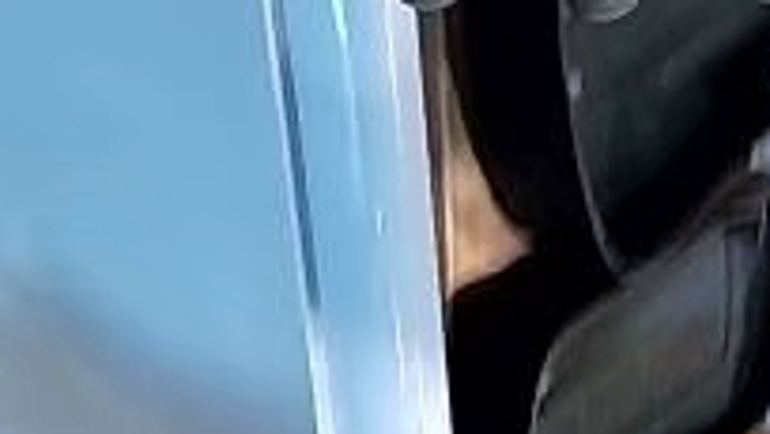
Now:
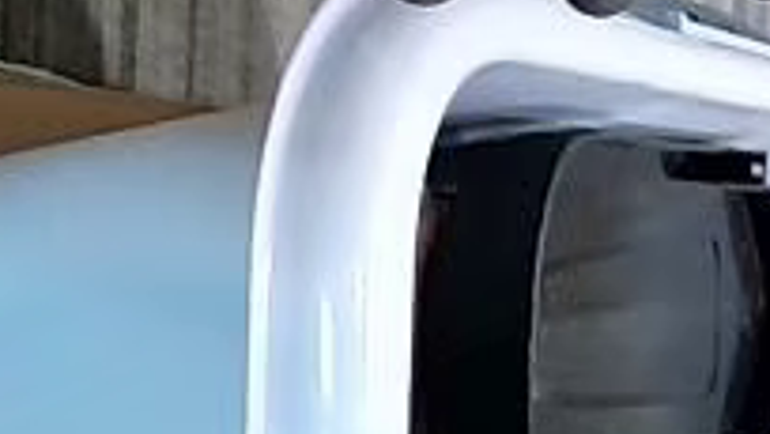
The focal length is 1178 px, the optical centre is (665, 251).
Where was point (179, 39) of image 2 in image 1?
out of view
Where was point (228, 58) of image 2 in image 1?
out of view
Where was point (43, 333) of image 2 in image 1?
out of view
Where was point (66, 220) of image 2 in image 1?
out of view
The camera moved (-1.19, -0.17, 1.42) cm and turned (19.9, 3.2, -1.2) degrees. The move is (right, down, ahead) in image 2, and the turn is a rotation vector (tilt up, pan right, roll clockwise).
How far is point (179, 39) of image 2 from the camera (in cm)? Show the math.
Match in image 1: out of view, so can't triangulate
Depth ~ 67.6 cm
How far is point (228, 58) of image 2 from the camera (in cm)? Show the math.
Match in image 1: out of view, so can't triangulate
Depth ~ 70.6 cm
